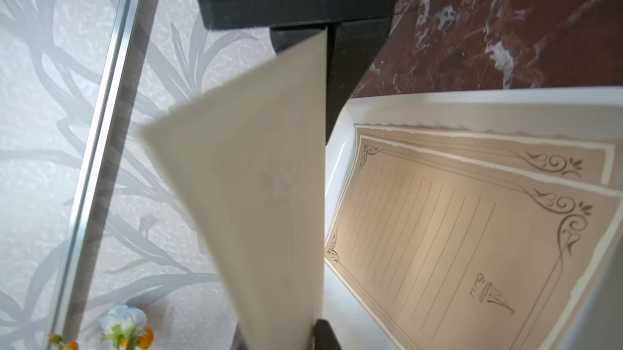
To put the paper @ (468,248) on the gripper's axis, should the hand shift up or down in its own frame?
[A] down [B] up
A
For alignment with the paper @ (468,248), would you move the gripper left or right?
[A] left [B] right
B
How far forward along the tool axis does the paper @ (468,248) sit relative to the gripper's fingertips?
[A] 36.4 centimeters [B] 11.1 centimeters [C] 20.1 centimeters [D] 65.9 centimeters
B
